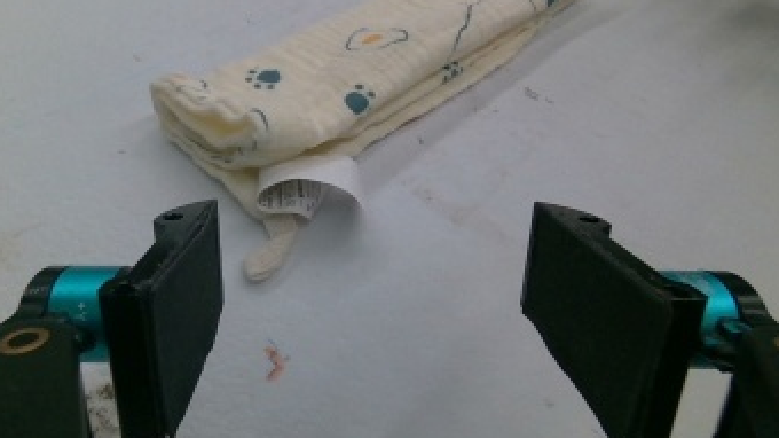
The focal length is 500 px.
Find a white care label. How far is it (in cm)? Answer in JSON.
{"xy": [296, 182], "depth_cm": 18.5}
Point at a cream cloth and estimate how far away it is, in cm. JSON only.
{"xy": [326, 90], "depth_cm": 19.8}
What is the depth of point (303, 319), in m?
0.16
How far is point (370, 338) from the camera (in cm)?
15.9
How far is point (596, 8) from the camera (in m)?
0.32
